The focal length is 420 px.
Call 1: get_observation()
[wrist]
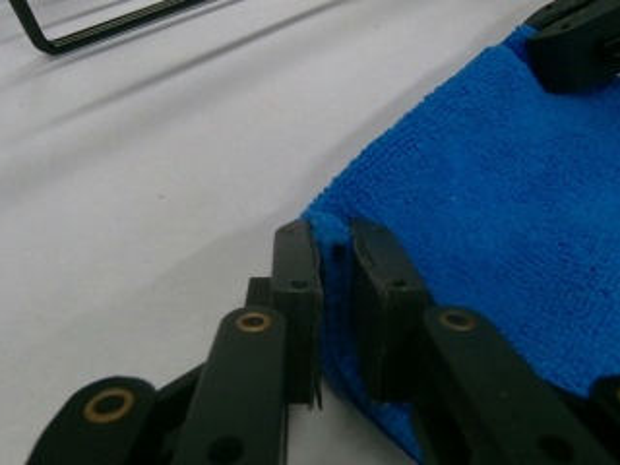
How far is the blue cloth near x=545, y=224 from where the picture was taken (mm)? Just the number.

110

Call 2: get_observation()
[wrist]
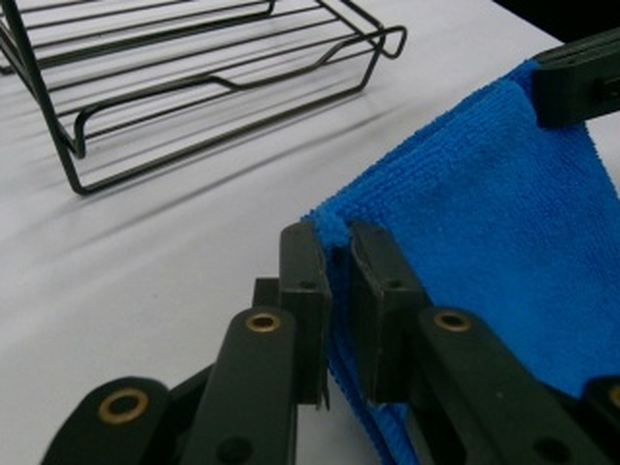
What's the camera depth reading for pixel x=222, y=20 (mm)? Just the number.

310

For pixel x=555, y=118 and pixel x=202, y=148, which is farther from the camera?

pixel x=202, y=148

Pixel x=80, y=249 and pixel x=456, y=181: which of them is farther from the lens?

pixel x=80, y=249

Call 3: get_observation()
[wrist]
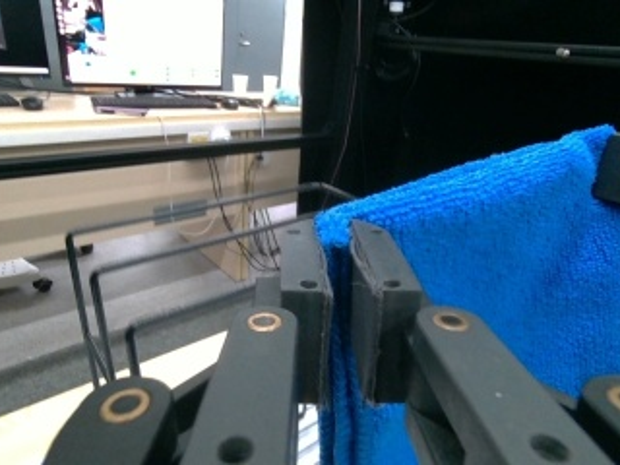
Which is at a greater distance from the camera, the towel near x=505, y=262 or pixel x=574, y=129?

pixel x=574, y=129

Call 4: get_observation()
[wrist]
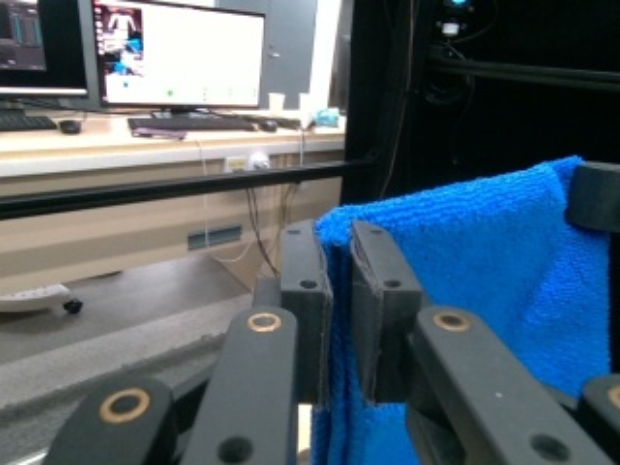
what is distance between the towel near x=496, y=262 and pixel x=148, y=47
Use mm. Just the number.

1593

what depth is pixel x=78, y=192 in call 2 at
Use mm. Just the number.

188

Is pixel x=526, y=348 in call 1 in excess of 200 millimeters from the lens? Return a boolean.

false

